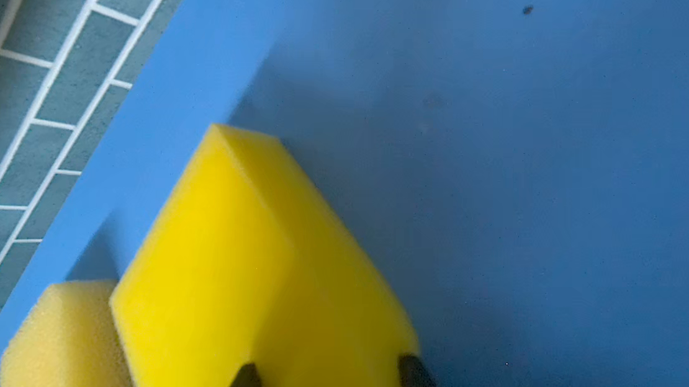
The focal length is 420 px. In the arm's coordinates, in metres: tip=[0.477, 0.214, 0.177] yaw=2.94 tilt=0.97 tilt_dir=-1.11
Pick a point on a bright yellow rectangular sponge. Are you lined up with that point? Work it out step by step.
Bright yellow rectangular sponge: pixel (234, 266)
Where the gripper would land if lowered vertically: (319, 380)
Offset right in the picture ≈ -0.014 m
Offset up in the picture ≈ 0.023 m
Picture right, in the arm's axes = (cos(yaw), sin(yaw)) = (cos(2.94), sin(2.94)) = (-0.980, 0.200)
Picture up, in the arm's axes = (-sin(yaw), cos(yaw)) = (-0.200, -0.980)
Move = offset right × picture right + offset up × picture up = -0.014 × (-0.980, 0.200) + 0.023 × (-0.200, -0.980) = (0.009, -0.025) m
Target = tip + move = (0.477, 0.214) + (0.009, -0.025) = (0.486, 0.189) m
Distance to move = √(0.009² + (-0.025)²) = 0.027 m
Lined up (within 0.02 m)? 0.027 ≥ 0.02, so no
